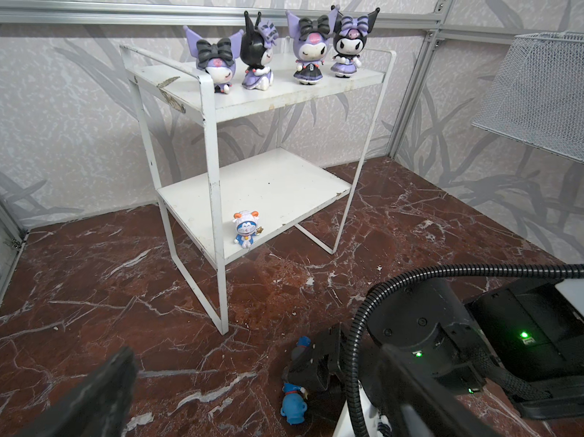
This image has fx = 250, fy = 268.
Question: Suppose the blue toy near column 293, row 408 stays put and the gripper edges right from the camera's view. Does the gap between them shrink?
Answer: Yes

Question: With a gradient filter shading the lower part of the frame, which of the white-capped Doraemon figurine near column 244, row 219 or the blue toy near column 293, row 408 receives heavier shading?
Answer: The blue toy

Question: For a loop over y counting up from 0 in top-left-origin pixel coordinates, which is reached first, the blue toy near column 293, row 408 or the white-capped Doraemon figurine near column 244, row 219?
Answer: The white-capped Doraemon figurine

